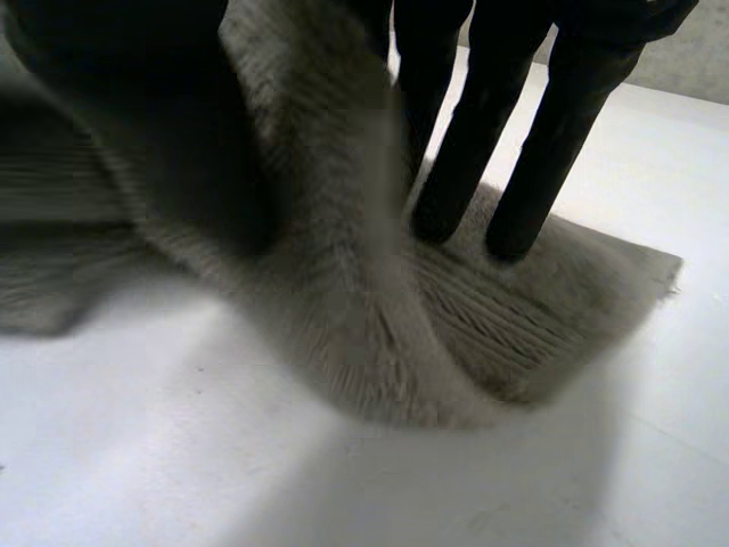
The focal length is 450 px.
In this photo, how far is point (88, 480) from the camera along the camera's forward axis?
3.44 inches

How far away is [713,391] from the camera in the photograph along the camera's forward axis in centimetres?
12.2

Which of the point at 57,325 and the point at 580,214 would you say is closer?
the point at 57,325

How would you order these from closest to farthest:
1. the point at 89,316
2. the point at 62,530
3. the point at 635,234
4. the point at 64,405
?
1. the point at 62,530
2. the point at 64,405
3. the point at 89,316
4. the point at 635,234

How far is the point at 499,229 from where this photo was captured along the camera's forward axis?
0.414 ft

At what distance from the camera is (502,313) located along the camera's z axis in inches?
5.58

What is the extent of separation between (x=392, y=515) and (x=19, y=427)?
0.263 feet

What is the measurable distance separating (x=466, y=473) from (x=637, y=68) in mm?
592

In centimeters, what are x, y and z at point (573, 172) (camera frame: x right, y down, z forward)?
(11.9, -5.4, 24.9)

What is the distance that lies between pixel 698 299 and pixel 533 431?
0.098 meters

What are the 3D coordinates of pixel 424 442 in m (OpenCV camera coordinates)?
(0.014, 0.039, 0.102)

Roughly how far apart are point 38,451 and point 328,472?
2.34 inches

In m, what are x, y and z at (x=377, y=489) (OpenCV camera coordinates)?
(0.003, 0.045, 0.092)

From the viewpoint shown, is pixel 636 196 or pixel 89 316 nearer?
pixel 89 316

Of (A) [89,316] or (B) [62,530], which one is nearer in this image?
(B) [62,530]

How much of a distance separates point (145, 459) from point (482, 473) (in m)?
0.071

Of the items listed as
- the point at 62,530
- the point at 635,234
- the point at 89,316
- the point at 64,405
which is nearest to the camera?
the point at 62,530

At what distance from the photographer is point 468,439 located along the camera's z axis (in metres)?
0.104

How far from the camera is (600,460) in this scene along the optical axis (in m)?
0.101

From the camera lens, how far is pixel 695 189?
0.812ft

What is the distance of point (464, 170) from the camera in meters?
0.129

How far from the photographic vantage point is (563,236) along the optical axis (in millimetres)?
181

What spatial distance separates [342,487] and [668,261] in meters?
0.161
